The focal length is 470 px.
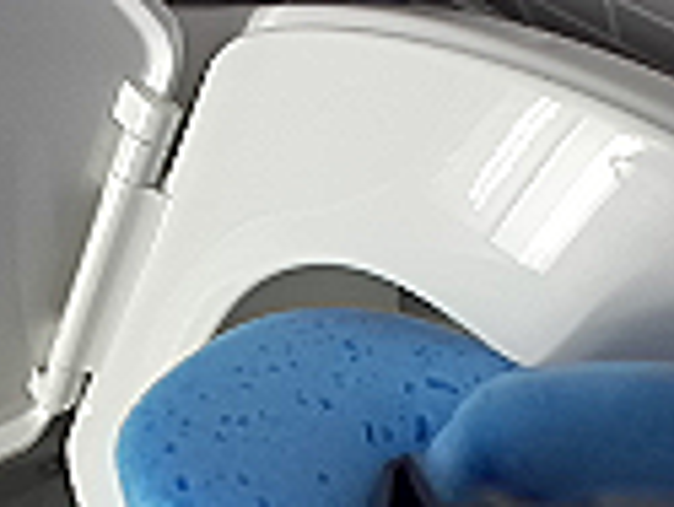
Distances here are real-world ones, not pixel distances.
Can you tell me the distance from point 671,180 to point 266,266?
5.79 inches

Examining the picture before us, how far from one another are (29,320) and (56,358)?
2.7 centimetres

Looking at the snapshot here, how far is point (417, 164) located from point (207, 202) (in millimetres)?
105

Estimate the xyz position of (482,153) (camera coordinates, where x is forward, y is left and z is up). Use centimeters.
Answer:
(14.5, -4.5, 3.1)

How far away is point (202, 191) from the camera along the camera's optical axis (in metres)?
0.218

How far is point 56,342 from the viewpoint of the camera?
26.9 centimetres

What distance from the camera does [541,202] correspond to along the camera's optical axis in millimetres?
138

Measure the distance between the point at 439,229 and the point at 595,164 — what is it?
0.050m

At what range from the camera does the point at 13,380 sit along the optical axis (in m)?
0.279

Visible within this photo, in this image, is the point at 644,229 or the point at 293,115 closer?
the point at 644,229

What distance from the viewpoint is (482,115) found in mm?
143

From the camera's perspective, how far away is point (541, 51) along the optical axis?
0.456ft

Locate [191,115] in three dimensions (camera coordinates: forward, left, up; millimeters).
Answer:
(216, 66, 63)

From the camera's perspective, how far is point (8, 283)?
0.789 ft

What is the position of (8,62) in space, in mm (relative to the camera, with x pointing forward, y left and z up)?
(185, 129, 75)

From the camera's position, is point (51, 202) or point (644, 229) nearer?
point (644, 229)

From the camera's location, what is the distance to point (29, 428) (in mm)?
299

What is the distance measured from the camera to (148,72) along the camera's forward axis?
0.211 m

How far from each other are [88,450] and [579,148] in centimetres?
31.8

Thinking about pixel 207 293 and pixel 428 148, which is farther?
pixel 207 293

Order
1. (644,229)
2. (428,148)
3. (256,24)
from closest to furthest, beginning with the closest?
(644,229), (428,148), (256,24)

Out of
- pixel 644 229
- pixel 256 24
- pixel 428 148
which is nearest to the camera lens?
pixel 644 229

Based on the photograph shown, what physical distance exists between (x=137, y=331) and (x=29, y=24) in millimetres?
151
